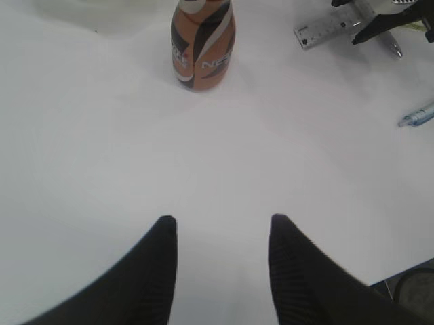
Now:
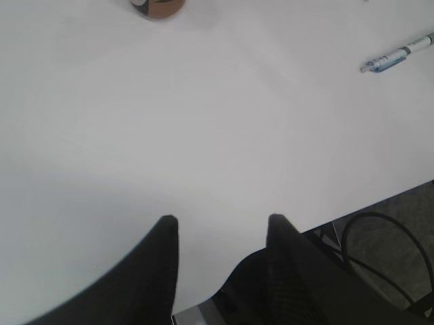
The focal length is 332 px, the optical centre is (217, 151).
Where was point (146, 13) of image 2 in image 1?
[191, 86]
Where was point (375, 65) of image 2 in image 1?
[413, 119]
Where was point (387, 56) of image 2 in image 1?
[424, 110]
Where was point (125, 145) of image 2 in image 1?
[173, 207]
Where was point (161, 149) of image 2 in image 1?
[206, 209]
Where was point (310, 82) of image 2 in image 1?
[348, 139]
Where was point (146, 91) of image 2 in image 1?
[192, 155]
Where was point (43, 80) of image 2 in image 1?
[103, 150]
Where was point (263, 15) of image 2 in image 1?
[297, 80]
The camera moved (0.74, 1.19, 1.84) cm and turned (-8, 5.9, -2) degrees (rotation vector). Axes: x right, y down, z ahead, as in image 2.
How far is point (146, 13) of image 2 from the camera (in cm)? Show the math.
In image 1: (191, 86)
Lens distortion: small
Corrected for the turn = (191, 86) rotated by (8, -5.9, 2) degrees = (158, 33)
Disparity in y = 33 - 13 = 20 px
Pixels from centre = 33 - 151 = -118 px
Depth = (focal length × move down - pixels from centre × move ahead) / disparity = (332 × 1.19 - (-118) × 1.84) / 20 = (395.08 - (-217.12)) / 20 = 612.2 / 20 = 30.6 cm
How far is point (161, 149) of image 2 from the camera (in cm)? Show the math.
In image 1: (206, 209)
Lens distortion: small
Corrected for the turn = (206, 209) rotated by (8, -5.9, 2) degrees = (171, 161)
Disparity in y = 161 - 149 = 12 px
Pixels from centre = 161 - 151 = 10 px
Depth = (focal length × move down - pixels from centre × move ahead) / disparity = (332 × 1.19 - 10 × 1.84) / 12 = (395.08 - 18.4) / 12 = 376.68 / 12 = 31.4 cm
